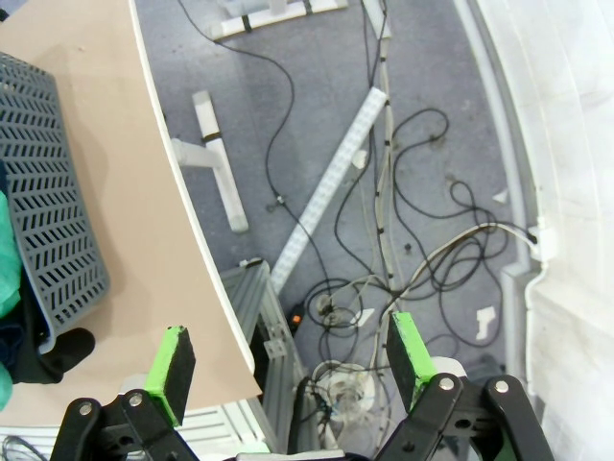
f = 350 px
### What's the distance to the spot at pixel column 241, row 380 from the camera position (inches)? No need to be exact. Return JSON.
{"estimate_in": 15}

### How far from the camera would you say the spot at pixel column 41, row 432 is (inches)? No need to be exact. Return JSON.
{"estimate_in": 23}

### Which one is more distant from the lens: the spot at pixel column 501, row 281 or the spot at pixel column 529, row 140? Return JSON.
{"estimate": "spot at pixel column 501, row 281"}

